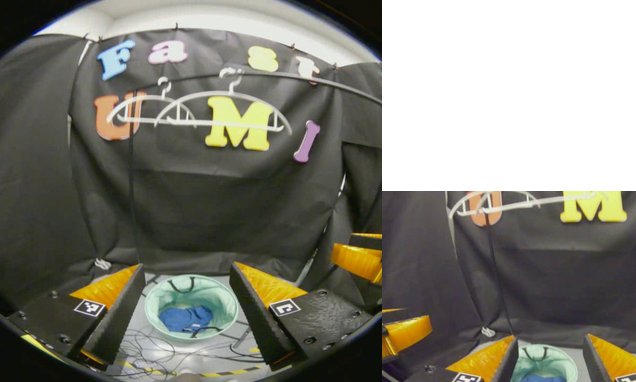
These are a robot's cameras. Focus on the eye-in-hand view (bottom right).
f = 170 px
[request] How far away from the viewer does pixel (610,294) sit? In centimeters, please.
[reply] 83.2 cm
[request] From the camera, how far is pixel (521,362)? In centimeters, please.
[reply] 68.9 cm
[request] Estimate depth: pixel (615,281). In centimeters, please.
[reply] 77.2 cm
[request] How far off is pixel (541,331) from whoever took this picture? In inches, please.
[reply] 48.7 in
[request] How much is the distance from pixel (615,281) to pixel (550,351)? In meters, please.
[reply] 0.571 m
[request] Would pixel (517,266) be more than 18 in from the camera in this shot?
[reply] Yes
